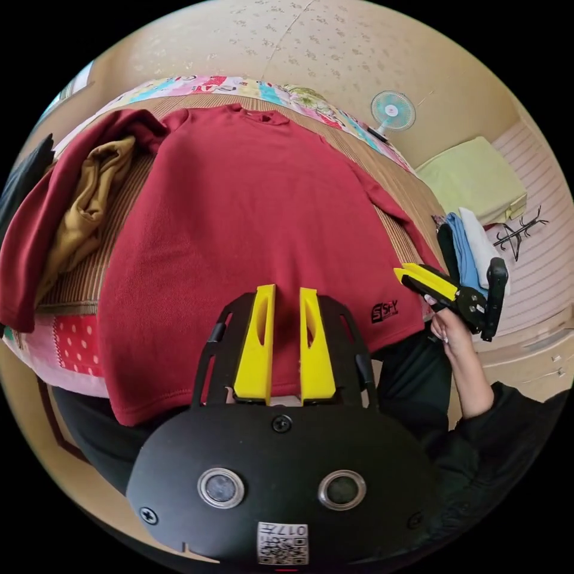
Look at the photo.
> Tell me how far it is between pixel (395,222) and pixel (419,256). Answer in meters.
0.133 metres
> Tell me the distance from the viewpoint to pixel (419,256). Answer in meters.
0.427 metres
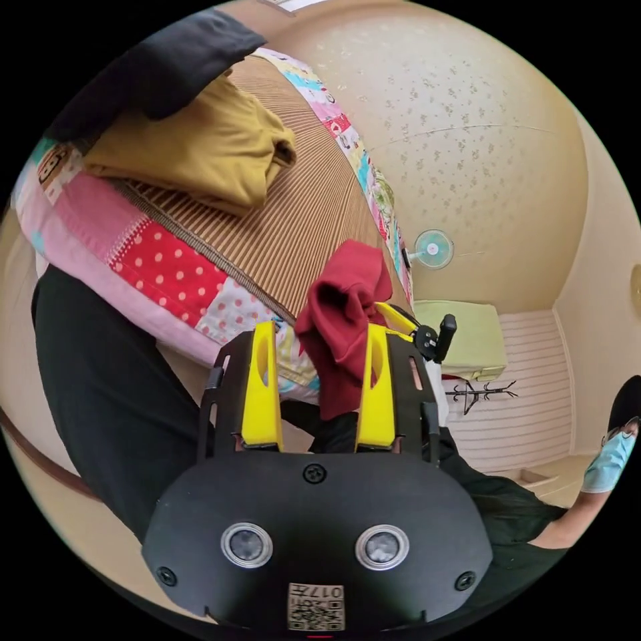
> Tell me how far it is between pixel (201,264) and pixel (171,323). Answer in meters.
0.068 metres
> Tell me the distance from the viewpoint to pixel (201,264). Answer in meters.
0.167 metres
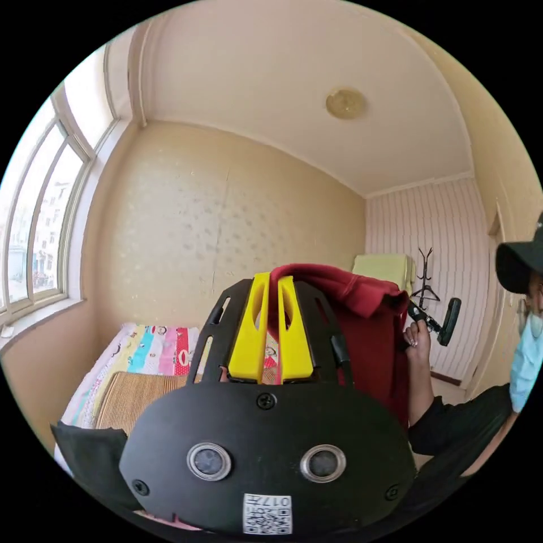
> Tell me how far it is between pixel (367,171) and pixel (393,201). Answer in meters.
0.819 metres
> Tell me the distance from the viewpoint to pixel (361,195). Answer in meters.
2.745 metres
